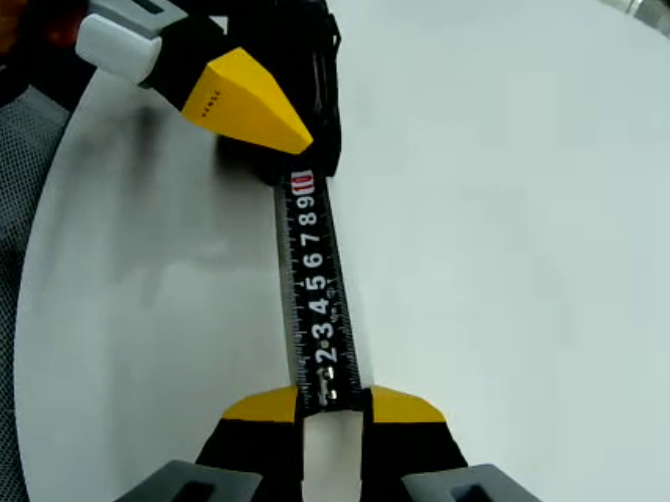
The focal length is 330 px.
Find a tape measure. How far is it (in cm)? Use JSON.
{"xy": [318, 321], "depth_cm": 11.7}
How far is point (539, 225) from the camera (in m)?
0.157
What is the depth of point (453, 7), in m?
0.253
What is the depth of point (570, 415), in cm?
11.4
